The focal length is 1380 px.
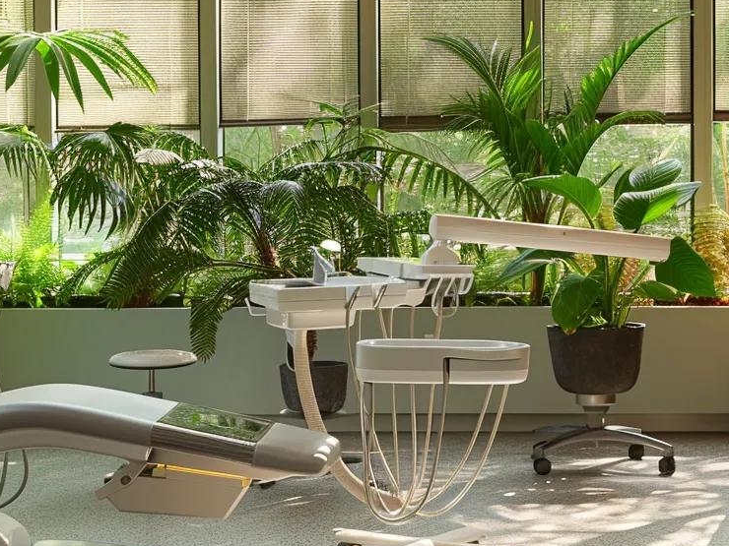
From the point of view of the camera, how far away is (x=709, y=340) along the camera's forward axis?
233 inches

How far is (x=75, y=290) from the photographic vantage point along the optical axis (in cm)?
600

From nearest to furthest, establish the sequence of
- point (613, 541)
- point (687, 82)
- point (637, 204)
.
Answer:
point (613, 541) < point (637, 204) < point (687, 82)

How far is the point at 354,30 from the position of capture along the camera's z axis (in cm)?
641

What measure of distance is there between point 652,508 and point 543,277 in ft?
5.73

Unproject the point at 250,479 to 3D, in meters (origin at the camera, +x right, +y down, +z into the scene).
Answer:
(-0.27, 0.49, 3.26)

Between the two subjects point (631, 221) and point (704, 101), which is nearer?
point (631, 221)

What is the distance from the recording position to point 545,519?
13.8 ft

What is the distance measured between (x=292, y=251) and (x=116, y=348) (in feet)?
3.32

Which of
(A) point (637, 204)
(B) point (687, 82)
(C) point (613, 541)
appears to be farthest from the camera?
(B) point (687, 82)

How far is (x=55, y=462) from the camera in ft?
17.1

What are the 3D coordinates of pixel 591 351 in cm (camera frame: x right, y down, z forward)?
(82, 29, 516)

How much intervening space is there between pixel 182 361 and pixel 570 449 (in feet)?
4.86

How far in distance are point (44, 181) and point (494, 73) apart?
6.53 ft

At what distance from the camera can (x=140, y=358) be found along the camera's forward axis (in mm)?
4873

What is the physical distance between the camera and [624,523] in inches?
165

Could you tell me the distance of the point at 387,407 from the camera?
5.91 metres

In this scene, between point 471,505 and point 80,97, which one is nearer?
point 471,505

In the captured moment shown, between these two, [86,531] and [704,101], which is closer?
[86,531]

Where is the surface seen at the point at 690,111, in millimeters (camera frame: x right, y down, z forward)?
(1440, -721, 6389)

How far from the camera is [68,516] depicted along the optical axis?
4215 mm

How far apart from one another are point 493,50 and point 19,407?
3.55 m

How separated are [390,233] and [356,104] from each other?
1.18m
